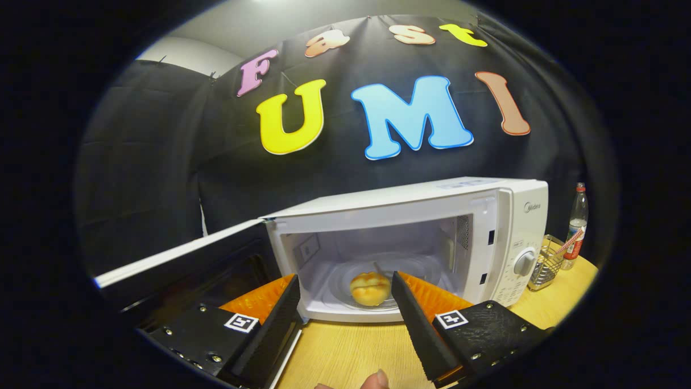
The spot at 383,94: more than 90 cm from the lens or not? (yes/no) no
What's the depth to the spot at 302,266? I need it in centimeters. Looks like 27.7 cm.
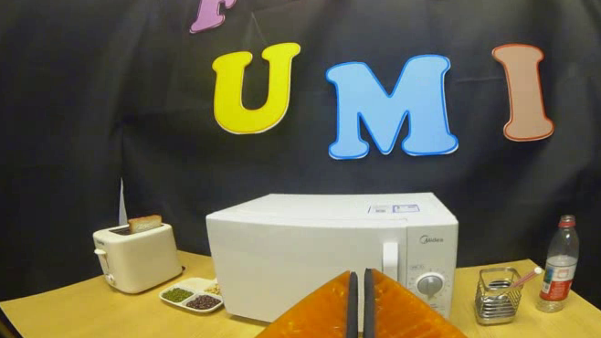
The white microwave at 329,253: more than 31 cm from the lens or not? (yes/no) yes
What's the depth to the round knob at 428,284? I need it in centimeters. Looks like 36.2 cm.
